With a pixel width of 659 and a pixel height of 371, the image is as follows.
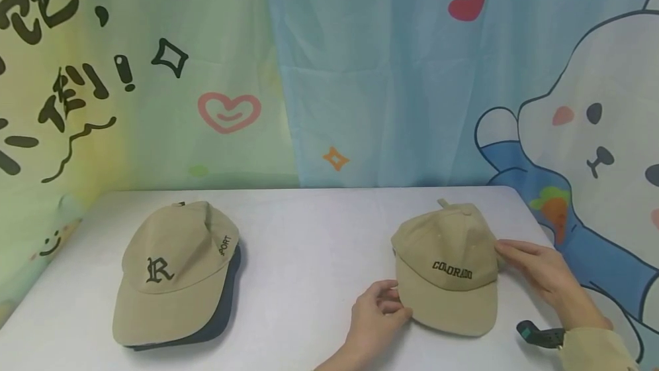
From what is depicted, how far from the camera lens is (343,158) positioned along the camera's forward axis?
722mm

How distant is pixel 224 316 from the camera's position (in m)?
0.54

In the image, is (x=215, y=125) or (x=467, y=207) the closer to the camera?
(x=467, y=207)

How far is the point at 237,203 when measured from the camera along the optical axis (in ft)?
2.48

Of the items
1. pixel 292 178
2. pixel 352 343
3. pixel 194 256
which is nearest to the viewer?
pixel 352 343

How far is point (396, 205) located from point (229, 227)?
0.36 m

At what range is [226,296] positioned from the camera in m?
0.55

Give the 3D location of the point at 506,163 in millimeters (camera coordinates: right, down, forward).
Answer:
(412, -57, 761)

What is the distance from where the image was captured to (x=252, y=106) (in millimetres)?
652

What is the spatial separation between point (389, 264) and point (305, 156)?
0.31 meters

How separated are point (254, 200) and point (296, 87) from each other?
0.31 metres

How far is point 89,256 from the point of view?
0.66 metres

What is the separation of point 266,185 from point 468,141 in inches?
18.84

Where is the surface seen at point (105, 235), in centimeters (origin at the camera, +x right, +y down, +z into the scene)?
(-47.7, 11.6, 70.4)

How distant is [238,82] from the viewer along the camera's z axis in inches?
24.29

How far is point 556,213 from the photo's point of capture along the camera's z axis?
2.343 ft

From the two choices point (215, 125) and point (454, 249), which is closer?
point (454, 249)

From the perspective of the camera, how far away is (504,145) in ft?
2.37

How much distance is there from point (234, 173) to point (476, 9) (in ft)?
1.99

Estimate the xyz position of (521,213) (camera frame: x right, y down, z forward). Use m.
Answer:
(0.412, 0.065, 0.707)

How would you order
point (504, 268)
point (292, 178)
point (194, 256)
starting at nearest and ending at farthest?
point (194, 256) < point (504, 268) < point (292, 178)

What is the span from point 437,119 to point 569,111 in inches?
8.88
